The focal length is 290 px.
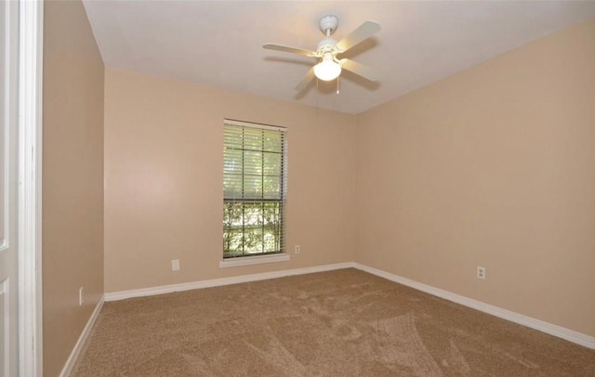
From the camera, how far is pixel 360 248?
457 cm

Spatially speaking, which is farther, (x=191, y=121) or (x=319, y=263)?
(x=319, y=263)

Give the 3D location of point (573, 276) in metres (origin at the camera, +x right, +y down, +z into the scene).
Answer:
(2.19, 0.70, 2.31)

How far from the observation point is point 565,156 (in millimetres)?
2371

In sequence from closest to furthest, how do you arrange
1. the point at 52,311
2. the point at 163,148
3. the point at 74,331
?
the point at 52,311 < the point at 74,331 < the point at 163,148

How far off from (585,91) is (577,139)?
0.37m

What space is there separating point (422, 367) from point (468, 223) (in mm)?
1715

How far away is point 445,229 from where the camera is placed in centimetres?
330

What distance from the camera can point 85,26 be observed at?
7.38 feet

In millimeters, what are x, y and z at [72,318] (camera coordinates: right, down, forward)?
(-1489, 860, 1935)

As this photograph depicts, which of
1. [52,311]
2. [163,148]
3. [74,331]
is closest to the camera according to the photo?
[52,311]

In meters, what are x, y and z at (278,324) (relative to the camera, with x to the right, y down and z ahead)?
(-0.17, 1.19, 2.54)

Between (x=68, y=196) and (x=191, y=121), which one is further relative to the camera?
(x=191, y=121)

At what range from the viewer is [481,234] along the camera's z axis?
116 inches

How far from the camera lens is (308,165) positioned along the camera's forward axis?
14.1ft

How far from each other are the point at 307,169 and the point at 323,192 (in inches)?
17.4

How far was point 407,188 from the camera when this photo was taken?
3797 mm

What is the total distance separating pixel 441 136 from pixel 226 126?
262 cm

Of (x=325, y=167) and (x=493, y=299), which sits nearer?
(x=493, y=299)

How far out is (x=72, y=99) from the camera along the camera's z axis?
6.33 ft

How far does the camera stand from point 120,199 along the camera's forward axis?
124 inches

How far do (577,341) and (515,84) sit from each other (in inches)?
86.7

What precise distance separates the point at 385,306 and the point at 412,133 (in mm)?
2147
